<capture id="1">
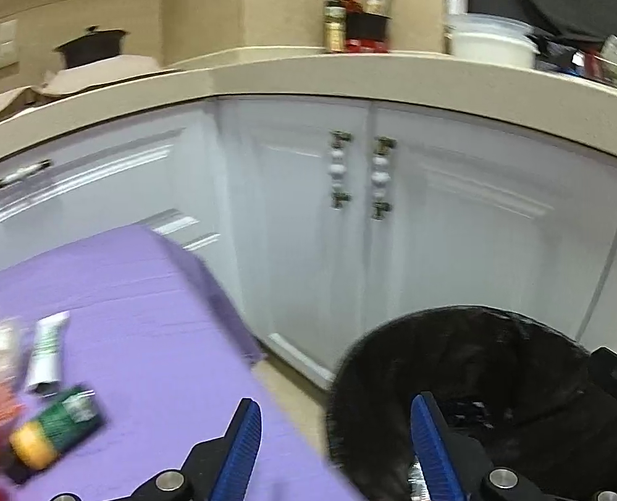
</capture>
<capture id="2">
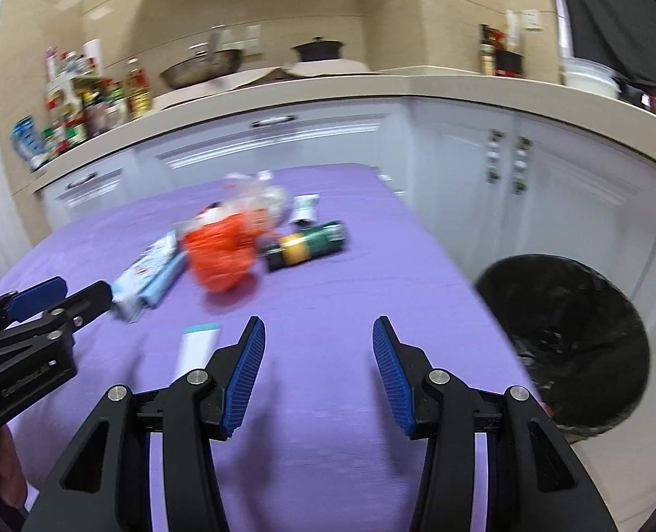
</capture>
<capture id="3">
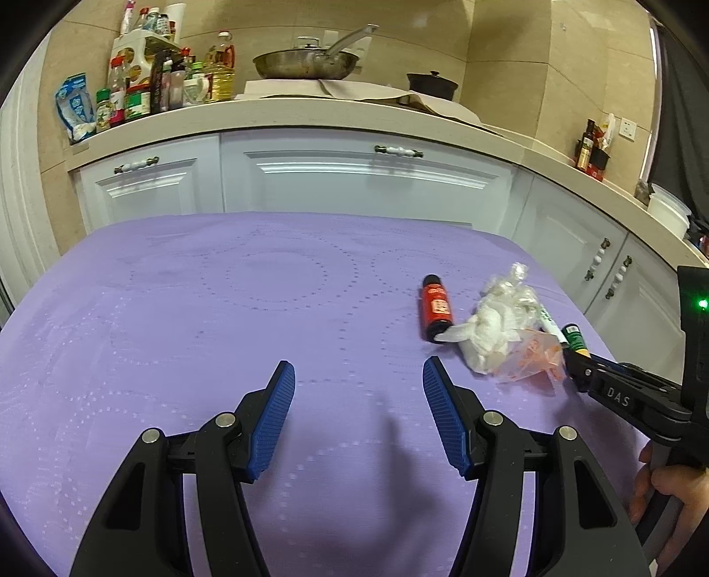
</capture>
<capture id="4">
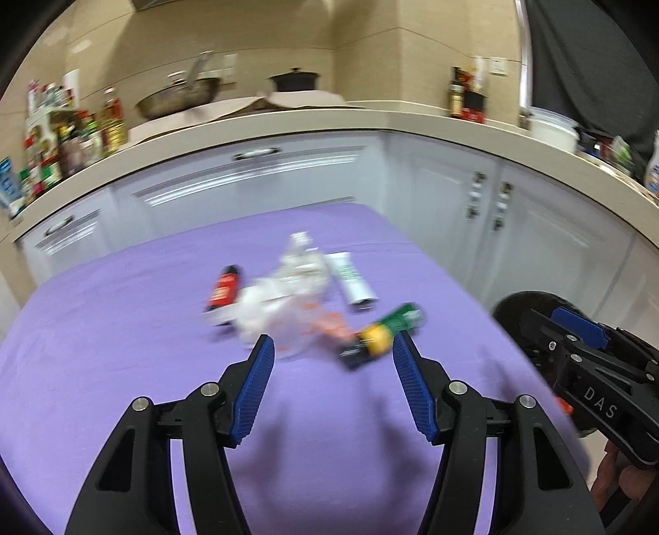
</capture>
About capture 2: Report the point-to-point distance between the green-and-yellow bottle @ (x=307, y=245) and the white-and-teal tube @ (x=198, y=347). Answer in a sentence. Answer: Going straight from the green-and-yellow bottle @ (x=307, y=245) to the white-and-teal tube @ (x=198, y=347) covers 11.2 cm.
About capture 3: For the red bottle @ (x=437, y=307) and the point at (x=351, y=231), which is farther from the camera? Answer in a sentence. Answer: Given the red bottle @ (x=437, y=307) and the point at (x=351, y=231), the farther one from the lens is the point at (x=351, y=231).
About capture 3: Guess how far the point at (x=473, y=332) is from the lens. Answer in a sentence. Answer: Looking through the camera, the point at (x=473, y=332) is about 18.2 cm away.
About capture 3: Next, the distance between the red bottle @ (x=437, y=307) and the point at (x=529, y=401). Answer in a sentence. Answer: The Euclidean distance from the red bottle @ (x=437, y=307) to the point at (x=529, y=401) measures 10.7 cm.
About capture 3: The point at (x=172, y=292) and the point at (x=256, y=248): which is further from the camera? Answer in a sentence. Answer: Comparing how far the point at (x=172, y=292) and the point at (x=256, y=248) are from the camera, the farther is the point at (x=256, y=248).
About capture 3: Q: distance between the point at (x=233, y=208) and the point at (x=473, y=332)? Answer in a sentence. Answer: As the crow flies, the point at (x=233, y=208) to the point at (x=473, y=332) is 55.8 cm.
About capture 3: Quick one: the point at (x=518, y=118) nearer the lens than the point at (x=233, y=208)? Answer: No
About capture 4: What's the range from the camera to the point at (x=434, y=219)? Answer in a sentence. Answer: The distance from the camera to the point at (x=434, y=219) is 66.3 cm.
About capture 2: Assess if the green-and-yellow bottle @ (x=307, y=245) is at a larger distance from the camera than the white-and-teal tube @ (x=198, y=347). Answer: Yes
